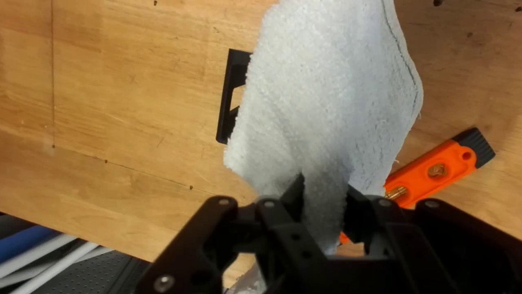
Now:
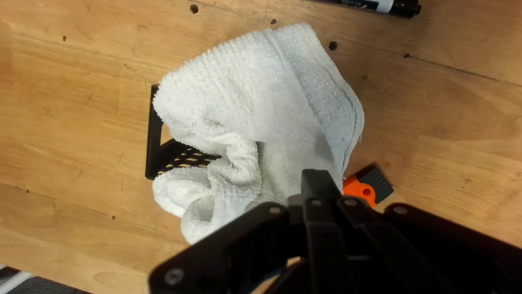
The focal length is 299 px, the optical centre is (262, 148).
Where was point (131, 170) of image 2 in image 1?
[212, 138]
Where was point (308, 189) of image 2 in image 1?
on the gripper
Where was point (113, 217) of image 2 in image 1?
[190, 187]
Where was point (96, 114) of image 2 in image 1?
[181, 81]
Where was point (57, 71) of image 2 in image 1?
[145, 37]
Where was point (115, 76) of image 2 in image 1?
[203, 41]
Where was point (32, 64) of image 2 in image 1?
[121, 30]
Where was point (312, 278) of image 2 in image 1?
on the gripper
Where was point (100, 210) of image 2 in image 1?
[177, 180]
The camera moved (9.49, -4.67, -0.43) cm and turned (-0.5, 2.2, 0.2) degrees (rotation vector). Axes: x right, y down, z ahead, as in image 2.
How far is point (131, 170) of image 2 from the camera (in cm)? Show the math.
Match in image 1: (212, 138)
Lens distortion: small
Without the rotation = (212, 138) rotated by (0.5, -2.2, -0.2) degrees = (200, 136)
Shift in x = 200 - 131 = 69 px
Pixels from centre = 200 - 262 = -62 px
Depth = (focal length * move right - pixels from centre * move ahead) / shift = (299 * 9.49 - (-62) * (-0.43)) / 69 = (2837.51 - 26.66) / 69 = 2810.85 / 69 = 40.7 cm
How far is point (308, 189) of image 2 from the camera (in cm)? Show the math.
Match in image 1: it moves with the camera, so can't triangulate
Estimated depth ~ 14.5 cm
